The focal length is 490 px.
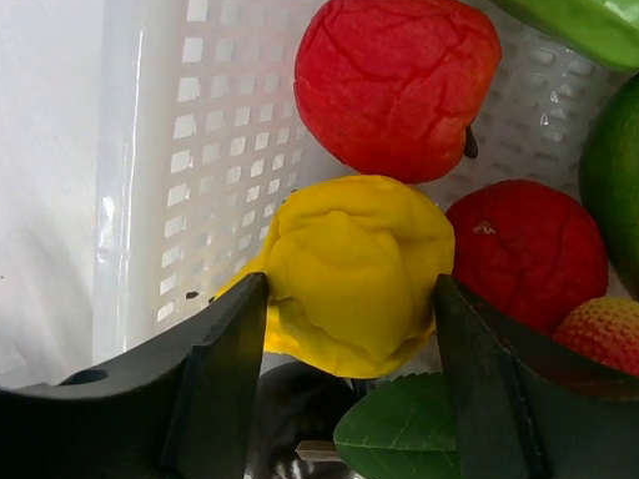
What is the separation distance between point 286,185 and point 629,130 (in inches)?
4.98

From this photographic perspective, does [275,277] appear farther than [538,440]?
Yes

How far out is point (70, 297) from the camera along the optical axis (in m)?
0.290

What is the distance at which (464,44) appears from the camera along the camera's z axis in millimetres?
137

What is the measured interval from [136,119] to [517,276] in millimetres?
118

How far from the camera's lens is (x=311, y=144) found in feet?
0.663

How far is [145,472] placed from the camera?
0.219 feet

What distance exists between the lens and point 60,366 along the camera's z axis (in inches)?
12.38

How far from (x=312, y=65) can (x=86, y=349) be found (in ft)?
0.786

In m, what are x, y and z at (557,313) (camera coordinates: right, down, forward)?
(0.074, 0.023, 0.148)

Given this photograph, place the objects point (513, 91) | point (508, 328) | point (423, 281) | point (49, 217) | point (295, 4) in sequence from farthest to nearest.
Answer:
point (49, 217) > point (513, 91) > point (295, 4) > point (423, 281) > point (508, 328)

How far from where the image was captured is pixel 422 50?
0.136 m

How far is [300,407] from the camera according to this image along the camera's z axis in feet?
0.715

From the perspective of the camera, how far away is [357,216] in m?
0.138

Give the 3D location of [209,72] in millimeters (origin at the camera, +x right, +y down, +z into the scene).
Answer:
(-31, -46, 136)

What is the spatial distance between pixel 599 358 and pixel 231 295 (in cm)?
9.7

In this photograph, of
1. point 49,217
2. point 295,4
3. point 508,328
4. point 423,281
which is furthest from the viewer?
point 49,217

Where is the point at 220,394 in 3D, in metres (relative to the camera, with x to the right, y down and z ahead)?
(-0.019, 0.030, 0.099)

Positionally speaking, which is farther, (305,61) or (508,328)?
(305,61)

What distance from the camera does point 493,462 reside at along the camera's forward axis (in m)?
0.087

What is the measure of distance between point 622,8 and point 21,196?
0.932 feet

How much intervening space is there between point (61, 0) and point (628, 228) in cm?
25.0
